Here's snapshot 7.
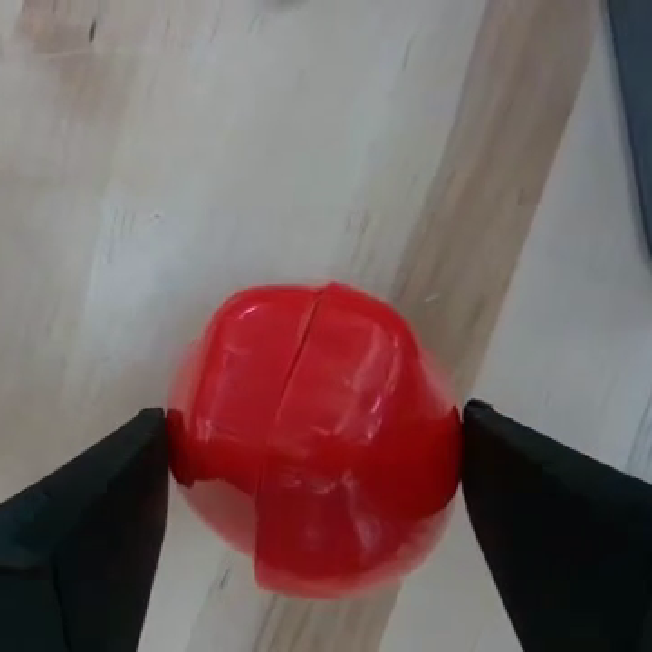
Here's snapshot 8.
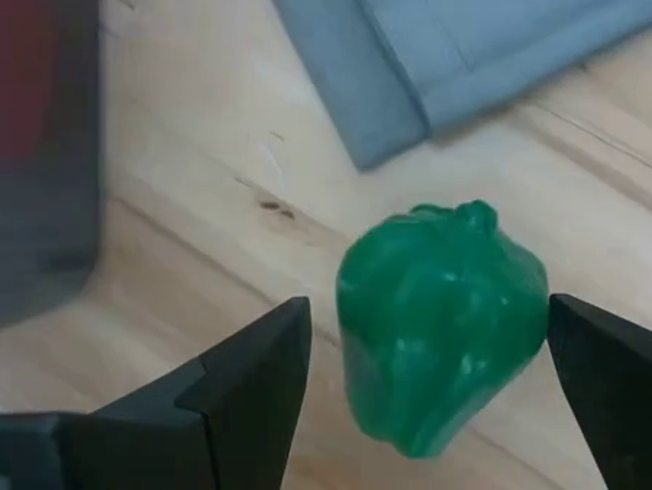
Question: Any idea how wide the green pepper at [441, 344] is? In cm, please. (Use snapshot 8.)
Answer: 5.1 centimetres.

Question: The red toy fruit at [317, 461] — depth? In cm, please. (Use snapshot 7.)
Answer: 8.3 centimetres.

